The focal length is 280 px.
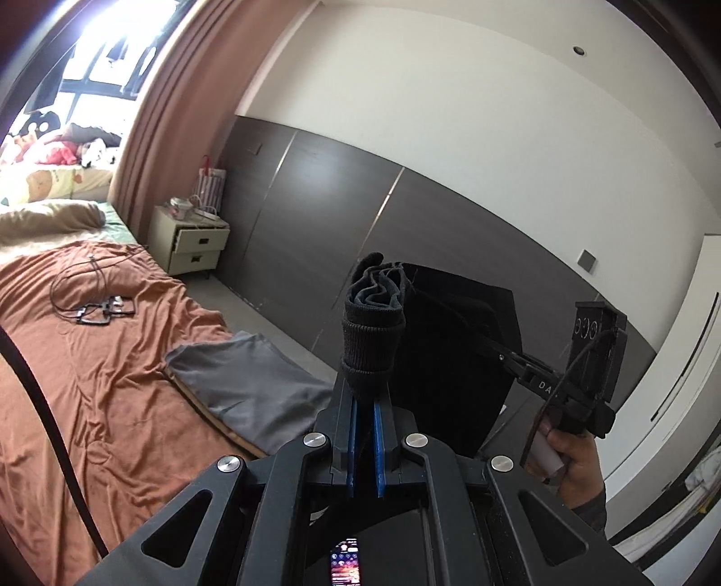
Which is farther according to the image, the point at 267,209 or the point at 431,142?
the point at 267,209

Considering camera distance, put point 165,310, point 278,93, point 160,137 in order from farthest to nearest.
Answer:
point 278,93
point 160,137
point 165,310

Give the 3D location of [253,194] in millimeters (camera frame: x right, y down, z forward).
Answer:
(-653, -718, 1485)

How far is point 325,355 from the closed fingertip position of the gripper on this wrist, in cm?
142.7

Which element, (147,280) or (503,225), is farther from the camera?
(503,225)

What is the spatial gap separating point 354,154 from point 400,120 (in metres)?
0.300

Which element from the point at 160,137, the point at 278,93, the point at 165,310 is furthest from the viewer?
the point at 278,93

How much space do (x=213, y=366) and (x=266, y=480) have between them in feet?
1.834

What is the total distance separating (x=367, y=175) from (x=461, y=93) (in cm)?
67.3

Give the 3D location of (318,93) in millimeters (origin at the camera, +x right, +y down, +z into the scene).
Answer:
(-253, -1280, 1237)

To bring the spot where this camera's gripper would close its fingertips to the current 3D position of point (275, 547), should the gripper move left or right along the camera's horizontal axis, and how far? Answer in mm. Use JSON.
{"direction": "left", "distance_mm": 17}

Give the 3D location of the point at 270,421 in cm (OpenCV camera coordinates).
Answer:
(-17.2, 20.1, 48.0)

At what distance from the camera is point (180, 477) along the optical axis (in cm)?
33.3

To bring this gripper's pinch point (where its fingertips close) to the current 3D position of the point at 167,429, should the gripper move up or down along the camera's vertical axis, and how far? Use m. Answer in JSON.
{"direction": "down", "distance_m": 0.180}

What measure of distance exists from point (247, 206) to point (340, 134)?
0.704 m

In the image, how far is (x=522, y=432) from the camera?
4.028 feet

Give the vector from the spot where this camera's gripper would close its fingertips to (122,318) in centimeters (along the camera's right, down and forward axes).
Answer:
(-63.8, -2.4, 41.0)

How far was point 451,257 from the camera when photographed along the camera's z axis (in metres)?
1.195

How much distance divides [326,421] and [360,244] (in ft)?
4.252

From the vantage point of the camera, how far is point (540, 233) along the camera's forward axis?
103.0cm

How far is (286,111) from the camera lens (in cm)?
131.7

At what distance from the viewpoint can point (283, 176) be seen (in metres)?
1.397

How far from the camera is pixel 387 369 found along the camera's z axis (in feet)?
0.325

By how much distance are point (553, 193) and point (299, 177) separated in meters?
1.293

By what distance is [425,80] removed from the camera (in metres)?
1.034

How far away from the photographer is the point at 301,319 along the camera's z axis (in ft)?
5.036
